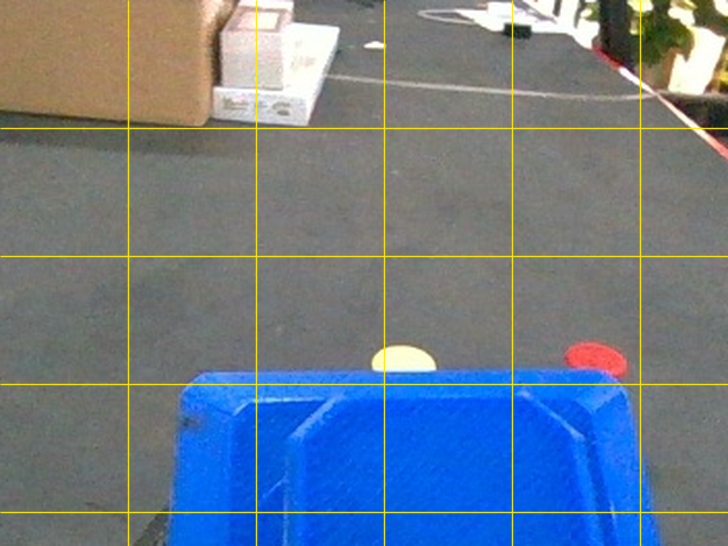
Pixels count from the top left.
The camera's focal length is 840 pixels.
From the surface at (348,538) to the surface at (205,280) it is 73.7 cm.
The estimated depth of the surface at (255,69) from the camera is 122.8 cm.
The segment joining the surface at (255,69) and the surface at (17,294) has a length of 60.3 cm.
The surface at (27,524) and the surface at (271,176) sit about 64.2 cm from each other.
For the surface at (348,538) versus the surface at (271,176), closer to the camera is the surface at (348,538).
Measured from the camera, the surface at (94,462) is 53.6 cm away.
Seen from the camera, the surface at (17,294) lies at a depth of 73.5 cm.
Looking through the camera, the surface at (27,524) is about 47.8 cm away.
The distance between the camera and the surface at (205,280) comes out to 79.0 cm.
